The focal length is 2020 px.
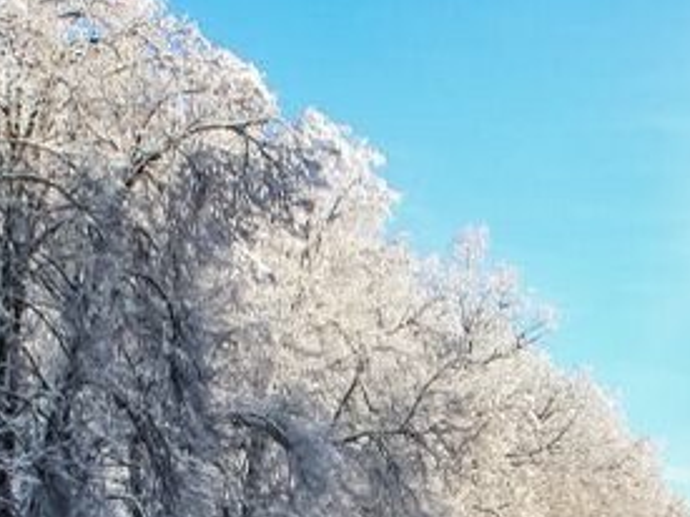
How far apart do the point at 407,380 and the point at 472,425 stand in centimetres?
230

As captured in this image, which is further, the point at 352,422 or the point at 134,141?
the point at 352,422

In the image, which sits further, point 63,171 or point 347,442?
point 347,442

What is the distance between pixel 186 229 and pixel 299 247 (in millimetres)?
19943

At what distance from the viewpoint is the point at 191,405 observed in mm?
33818

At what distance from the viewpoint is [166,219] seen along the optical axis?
33.9m

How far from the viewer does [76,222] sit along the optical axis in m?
33.2

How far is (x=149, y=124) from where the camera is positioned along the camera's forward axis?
34993 millimetres

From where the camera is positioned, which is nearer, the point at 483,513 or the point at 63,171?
the point at 63,171

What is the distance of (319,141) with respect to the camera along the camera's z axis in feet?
118

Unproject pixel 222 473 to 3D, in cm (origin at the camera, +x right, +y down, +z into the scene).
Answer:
(-229, 399, 3745)

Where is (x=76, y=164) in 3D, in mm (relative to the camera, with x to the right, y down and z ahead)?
(-4449, -1559, 33257)

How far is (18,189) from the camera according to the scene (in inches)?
1319

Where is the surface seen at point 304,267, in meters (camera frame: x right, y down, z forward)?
(-1.09, 0.24, 54.72)

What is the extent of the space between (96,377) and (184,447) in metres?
2.33

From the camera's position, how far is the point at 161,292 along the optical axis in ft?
108

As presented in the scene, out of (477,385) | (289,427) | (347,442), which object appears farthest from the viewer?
(477,385)

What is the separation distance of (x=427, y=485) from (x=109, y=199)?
24.0 m

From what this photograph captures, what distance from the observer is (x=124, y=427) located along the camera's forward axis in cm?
3383

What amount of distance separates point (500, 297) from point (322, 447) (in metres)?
28.8

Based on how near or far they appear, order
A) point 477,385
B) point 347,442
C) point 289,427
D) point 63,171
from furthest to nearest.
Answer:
point 477,385 > point 347,442 > point 289,427 > point 63,171

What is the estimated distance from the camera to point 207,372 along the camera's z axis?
33.9 m

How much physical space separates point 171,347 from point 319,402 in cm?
1871
